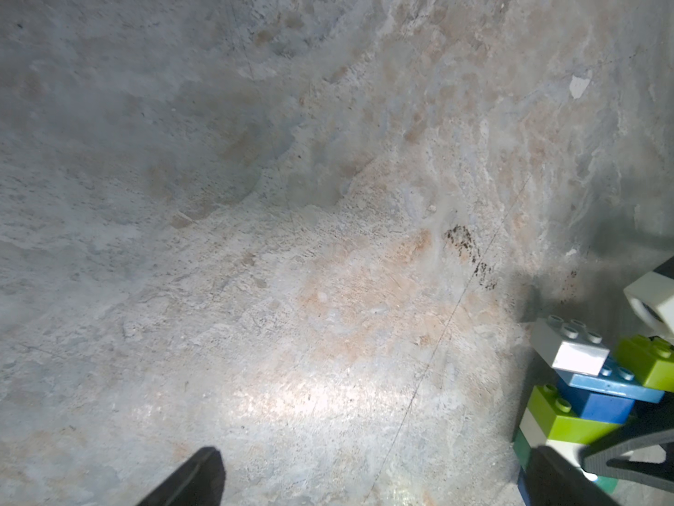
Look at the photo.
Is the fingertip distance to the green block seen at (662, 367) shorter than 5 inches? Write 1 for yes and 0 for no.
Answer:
0
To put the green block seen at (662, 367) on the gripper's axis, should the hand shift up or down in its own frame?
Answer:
down
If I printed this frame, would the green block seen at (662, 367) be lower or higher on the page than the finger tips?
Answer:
higher
